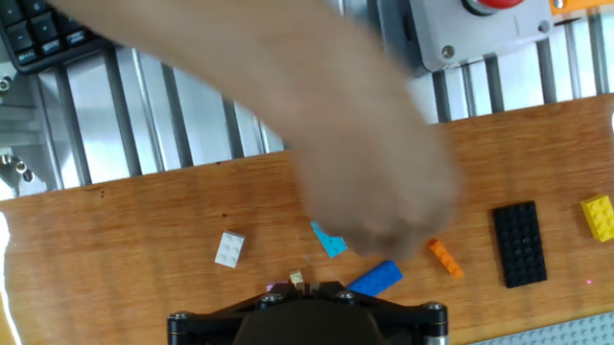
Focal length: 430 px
Q1. Suppose the black block at (516, 224) is to be moved into the blue brick at (380, 278)'s column of the photo. Is the needed shift toward the left?
(A) yes (B) no
A1. (A)

Q2. If the image were rotated 180 degrees in its own plane, which side of the blue brick at (380, 278) would the black block at (516, 224) be on, right or left?
(A) left (B) right
A2. (A)

